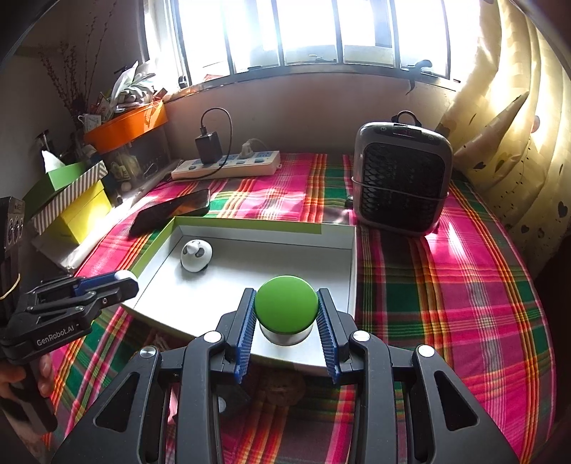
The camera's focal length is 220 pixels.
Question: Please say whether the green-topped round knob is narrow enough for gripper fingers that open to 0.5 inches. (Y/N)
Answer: N

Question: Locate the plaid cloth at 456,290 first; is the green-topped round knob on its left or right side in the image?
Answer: left

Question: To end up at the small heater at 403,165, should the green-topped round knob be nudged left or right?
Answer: right

